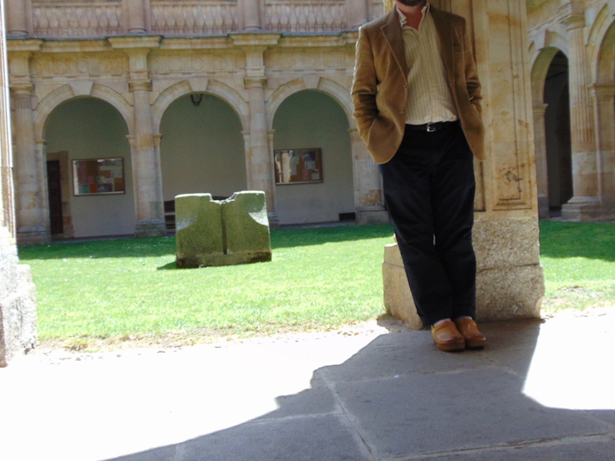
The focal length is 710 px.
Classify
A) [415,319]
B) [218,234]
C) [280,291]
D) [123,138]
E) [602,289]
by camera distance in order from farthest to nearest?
[123,138], [218,234], [280,291], [602,289], [415,319]

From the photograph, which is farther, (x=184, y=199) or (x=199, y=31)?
(x=199, y=31)

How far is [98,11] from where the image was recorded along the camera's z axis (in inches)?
672

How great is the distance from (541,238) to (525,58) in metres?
6.59

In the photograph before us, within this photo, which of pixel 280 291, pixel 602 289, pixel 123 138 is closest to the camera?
pixel 602 289

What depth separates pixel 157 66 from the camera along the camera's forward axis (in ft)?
56.7

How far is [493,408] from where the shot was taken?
7.23 ft

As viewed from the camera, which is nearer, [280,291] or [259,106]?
[280,291]

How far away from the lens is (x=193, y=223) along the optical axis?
9182 mm

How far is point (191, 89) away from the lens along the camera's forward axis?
17525 millimetres

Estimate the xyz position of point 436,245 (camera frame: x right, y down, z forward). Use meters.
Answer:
(0.58, 0.07, 3.23)

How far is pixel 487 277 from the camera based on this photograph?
12.0 feet

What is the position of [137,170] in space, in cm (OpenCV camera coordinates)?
(-411, -147, 1732)

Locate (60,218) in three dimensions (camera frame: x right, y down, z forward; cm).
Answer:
(-688, -33, 2008)

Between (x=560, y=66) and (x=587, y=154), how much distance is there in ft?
24.1

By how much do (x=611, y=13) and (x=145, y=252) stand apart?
9.22 meters

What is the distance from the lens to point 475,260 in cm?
320

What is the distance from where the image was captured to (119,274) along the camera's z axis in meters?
8.27

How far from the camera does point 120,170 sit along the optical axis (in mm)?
20381

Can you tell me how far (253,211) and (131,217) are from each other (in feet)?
37.8

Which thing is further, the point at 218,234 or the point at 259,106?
the point at 259,106

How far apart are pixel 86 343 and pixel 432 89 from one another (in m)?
2.25

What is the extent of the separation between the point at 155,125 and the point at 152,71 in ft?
4.25
